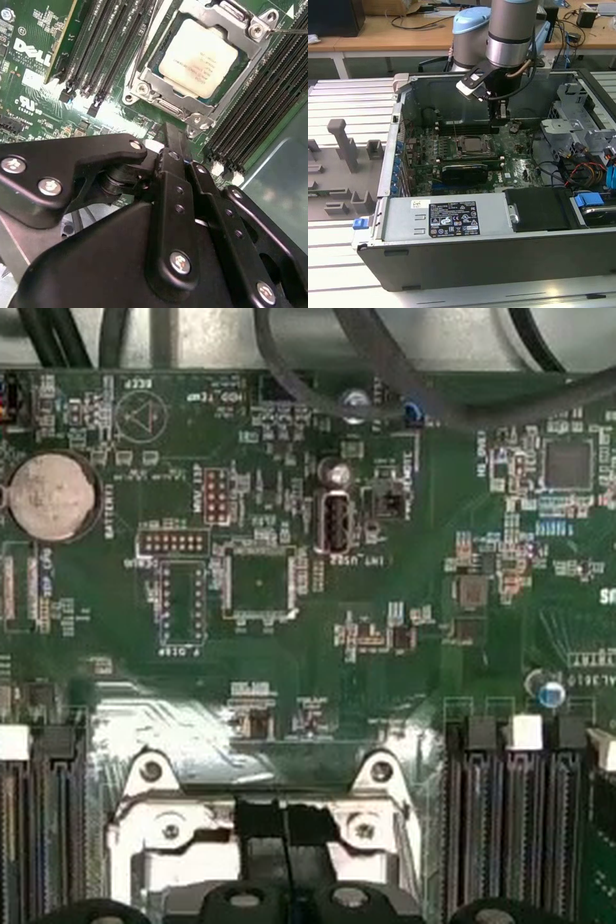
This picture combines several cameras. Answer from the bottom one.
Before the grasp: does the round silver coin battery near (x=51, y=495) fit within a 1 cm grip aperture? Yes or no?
no
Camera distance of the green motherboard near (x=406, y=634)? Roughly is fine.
approx. 20 cm
